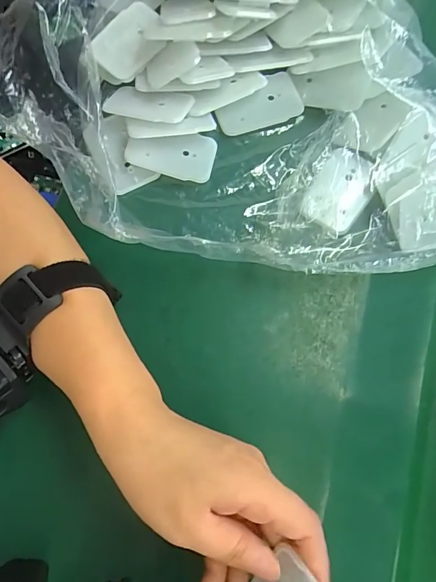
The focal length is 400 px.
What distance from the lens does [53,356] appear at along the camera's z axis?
0.704 feet

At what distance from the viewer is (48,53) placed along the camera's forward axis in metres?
0.284

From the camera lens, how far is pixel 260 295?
29.8 centimetres

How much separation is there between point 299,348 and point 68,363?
0.530 feet

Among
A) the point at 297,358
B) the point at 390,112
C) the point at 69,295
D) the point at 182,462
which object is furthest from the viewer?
the point at 390,112

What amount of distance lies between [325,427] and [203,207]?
0.181 m

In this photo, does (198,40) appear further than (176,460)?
Yes

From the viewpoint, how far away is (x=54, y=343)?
0.692 feet

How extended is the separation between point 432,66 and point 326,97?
0.079 metres

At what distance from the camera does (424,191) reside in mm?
302

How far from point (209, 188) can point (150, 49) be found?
11.7 cm

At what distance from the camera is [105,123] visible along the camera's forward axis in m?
0.317

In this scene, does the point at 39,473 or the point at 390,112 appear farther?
the point at 390,112

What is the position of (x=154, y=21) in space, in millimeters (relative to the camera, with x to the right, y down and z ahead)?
(-53, -216, 324)

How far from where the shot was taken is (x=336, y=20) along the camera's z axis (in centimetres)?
32.5

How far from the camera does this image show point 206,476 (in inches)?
7.24

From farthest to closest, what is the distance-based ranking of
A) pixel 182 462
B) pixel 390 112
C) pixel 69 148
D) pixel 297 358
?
pixel 390 112
pixel 297 358
pixel 69 148
pixel 182 462

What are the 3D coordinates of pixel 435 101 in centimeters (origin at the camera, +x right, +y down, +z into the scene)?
(15.6, -13.7, 31.3)

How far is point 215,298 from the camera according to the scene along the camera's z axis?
0.966 ft

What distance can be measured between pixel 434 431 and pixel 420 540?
71mm

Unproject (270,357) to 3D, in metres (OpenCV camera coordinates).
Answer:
(0.036, 0.048, 0.290)

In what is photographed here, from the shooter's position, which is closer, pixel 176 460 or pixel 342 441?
pixel 176 460

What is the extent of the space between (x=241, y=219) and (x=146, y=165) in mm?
86
